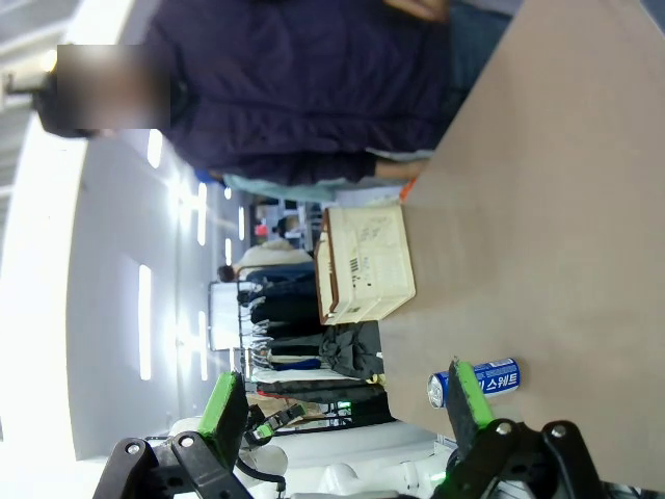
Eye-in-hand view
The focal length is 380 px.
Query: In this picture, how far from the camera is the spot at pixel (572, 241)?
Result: around 14.9 in
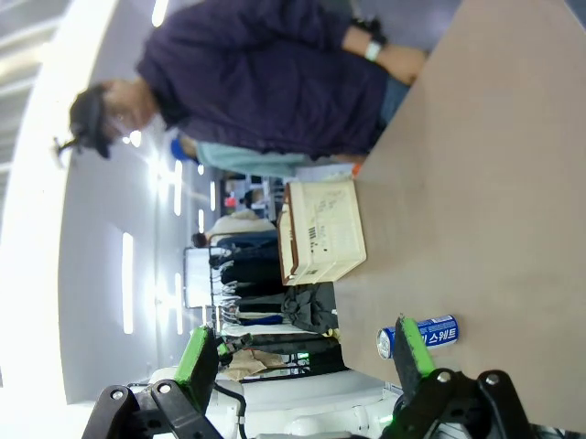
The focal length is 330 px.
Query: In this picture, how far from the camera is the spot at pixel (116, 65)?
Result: around 102.2 in
